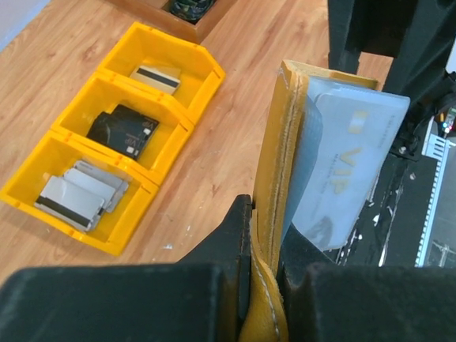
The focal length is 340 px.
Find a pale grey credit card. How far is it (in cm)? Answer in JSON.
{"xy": [350, 155], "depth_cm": 15.9}
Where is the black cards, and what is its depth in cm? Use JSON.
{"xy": [122, 130], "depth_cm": 58.7}
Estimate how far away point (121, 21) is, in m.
0.699
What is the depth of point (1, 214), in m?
0.536
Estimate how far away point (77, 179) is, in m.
0.546
